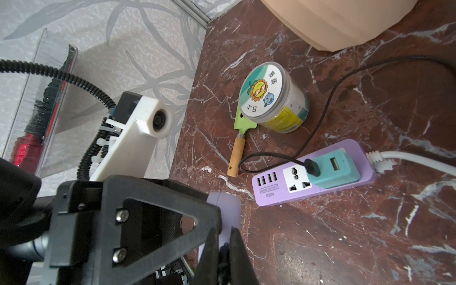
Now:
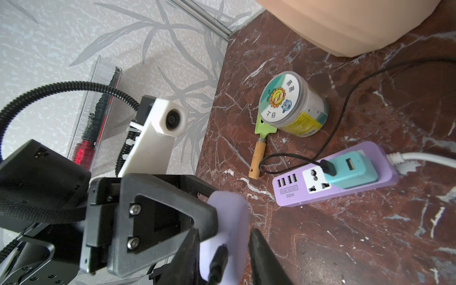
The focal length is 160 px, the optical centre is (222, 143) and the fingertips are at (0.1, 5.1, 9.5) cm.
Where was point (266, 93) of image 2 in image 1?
[247, 85]
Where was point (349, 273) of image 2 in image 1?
[327, 273]
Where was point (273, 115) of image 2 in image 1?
[253, 109]
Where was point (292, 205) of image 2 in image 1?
[272, 204]
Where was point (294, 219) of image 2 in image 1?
[273, 218]
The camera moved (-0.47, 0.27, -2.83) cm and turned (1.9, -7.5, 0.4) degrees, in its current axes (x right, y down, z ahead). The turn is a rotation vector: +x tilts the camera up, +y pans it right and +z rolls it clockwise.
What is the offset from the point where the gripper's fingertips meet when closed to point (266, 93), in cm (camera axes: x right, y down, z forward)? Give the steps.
Match in image 1: (247, 85)
Lens distortion: small
With the camera's turn undone = (247, 85) rotated by (-1.9, 7.5, -0.4) degrees = (268, 89)
Parallax in y = 89 - 93 = -4 px, too small to triangulate
Depth ≈ 28.6 cm
Right of the camera ≈ 7.8 cm
Down from the camera ≈ -8.3 cm
Offset = (right, down, depth) - fingertips = (7.8, -8.3, 28.6) - (0.1, 5.1, 9.5) = (7.7, -13.4, 19.1) cm
Between the fingers? no
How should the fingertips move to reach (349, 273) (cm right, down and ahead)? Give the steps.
Match in image 1: (327, 273)
Lens distortion: small
With the camera's turn undone = (327, 273) rotated by (-1.9, 7.5, -0.4) degrees = (365, 296)
Parallax in y = 296 - 273 = 23 px
Pixels from centre = 296 - 143 = 153 px
Depth = (focal length * move down - pixels from centre * move ahead) / parallax = (160 * 0.27 - 153 * (-2.83)) / 23 = (43.2 - (-432.99)) / 23 = 476.19 / 23 = 20.7 cm
Right of the camera ≈ 16.5 cm
Down from the camera ≈ 15.7 cm
Offset = (right, down, depth) - fingertips = (16.5, 15.7, 20.7) - (0.1, 5.1, 9.5) = (16.4, 10.6, 11.2) cm
Between the fingers? no
